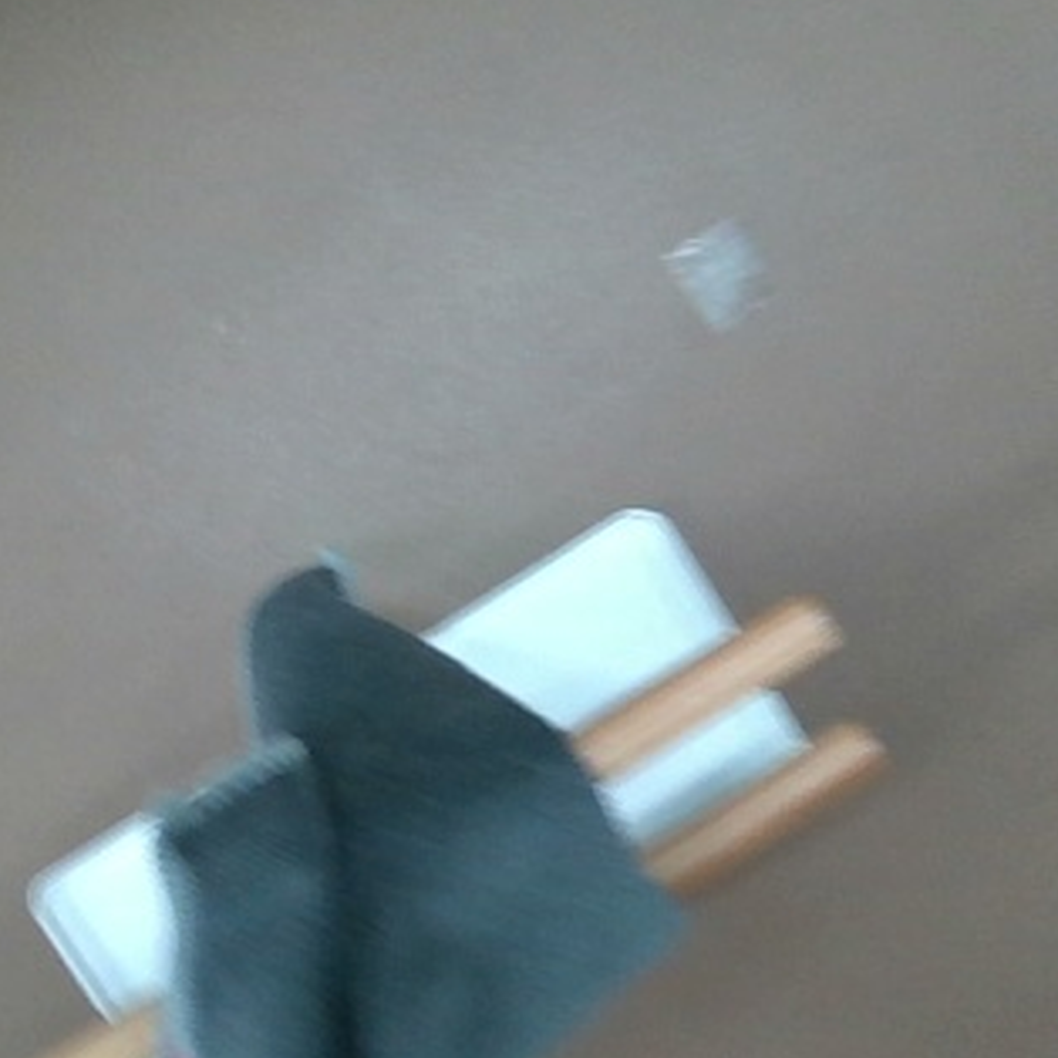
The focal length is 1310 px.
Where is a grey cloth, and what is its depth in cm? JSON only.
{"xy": [416, 897], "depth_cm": 28.0}
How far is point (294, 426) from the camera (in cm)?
41.9
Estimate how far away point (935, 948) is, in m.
0.43
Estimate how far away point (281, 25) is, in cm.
41.3
